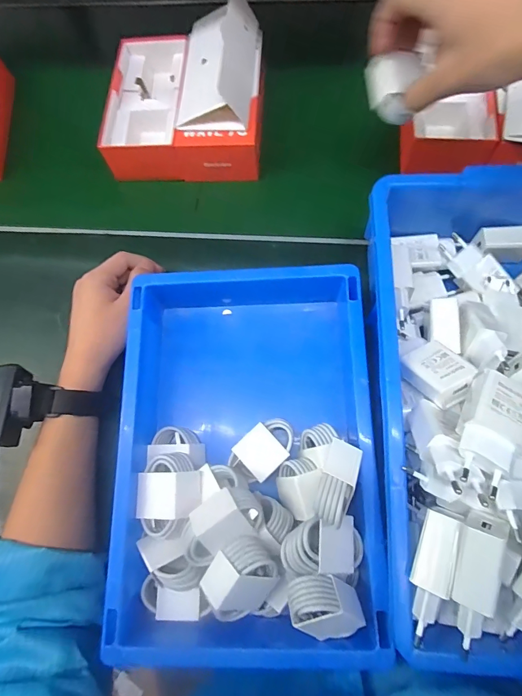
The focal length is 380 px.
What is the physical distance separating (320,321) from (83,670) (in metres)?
0.338

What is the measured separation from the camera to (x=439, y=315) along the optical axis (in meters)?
0.323

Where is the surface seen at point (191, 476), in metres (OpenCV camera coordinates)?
(-0.058, 0.107, 0.320)

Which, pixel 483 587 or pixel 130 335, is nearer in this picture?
pixel 483 587

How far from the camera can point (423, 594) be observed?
240 millimetres

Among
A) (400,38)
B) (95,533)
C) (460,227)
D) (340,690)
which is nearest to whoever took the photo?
(340,690)

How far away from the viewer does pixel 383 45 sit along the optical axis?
31.2 centimetres

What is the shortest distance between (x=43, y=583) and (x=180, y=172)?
1.410ft

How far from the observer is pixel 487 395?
0.251 metres

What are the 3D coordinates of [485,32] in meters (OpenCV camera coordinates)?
(0.145, -0.203, 0.247)

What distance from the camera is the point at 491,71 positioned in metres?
0.254

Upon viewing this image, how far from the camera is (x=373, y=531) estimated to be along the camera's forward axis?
0.286m

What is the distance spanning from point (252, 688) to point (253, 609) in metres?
0.061

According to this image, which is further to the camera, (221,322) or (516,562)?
(221,322)

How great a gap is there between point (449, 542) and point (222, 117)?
434mm

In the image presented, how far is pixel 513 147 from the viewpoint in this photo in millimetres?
399

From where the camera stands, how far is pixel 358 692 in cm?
26.8

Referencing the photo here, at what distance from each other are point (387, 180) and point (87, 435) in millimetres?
356

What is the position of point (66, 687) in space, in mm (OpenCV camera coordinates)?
(-126, 220, 250)

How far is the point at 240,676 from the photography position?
30.7 centimetres

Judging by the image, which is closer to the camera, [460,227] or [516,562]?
[516,562]

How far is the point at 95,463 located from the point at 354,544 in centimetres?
24.4

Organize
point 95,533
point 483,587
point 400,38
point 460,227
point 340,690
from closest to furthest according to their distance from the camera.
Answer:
point 483,587
point 340,690
point 400,38
point 95,533
point 460,227
